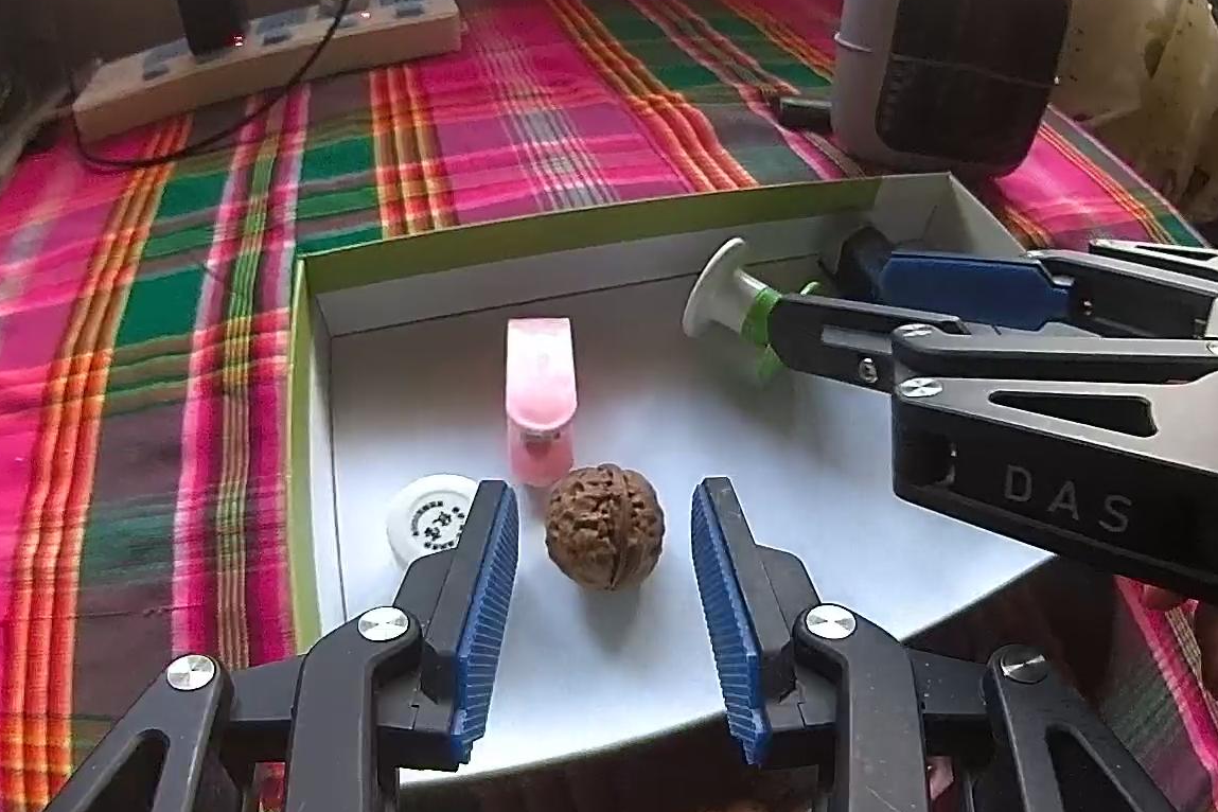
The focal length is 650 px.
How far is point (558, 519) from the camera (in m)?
0.143
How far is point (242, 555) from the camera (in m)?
0.150
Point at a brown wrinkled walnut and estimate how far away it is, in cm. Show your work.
Location: (600, 517)
Endpoints: (605, 464), (605, 589)
Apparent size = 589 - 464 = 125 px
Actual size ≈ 2.9 cm
Depth = focal length * actual size / apparent size = 650 * 2.9 / 125 = 15.1 cm
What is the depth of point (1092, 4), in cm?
54.3
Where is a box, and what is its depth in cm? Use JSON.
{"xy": [393, 325], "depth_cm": 20.5}
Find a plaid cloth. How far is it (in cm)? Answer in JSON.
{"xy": [75, 508], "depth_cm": 15.1}
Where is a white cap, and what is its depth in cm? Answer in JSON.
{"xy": [423, 517], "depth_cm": 14.1}
